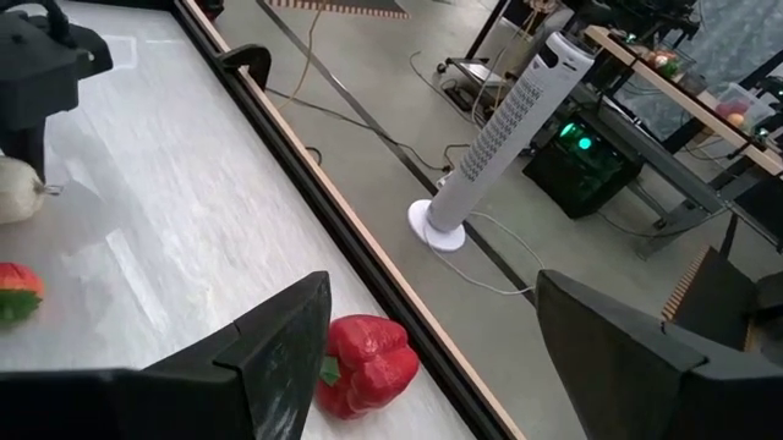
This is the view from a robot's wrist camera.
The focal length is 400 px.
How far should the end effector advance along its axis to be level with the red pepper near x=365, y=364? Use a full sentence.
Looking down the gripper's axis, the fingertips are behind the red pepper near x=365, y=364 by 130 mm.
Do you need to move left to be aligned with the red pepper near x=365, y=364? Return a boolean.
true
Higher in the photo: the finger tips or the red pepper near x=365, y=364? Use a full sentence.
The finger tips are higher in the photo.
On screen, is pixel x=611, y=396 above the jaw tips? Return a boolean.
False.
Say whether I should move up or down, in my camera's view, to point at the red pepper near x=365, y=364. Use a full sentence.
In the gripper's camera frame, the direction toward the red pepper near x=365, y=364 is down.
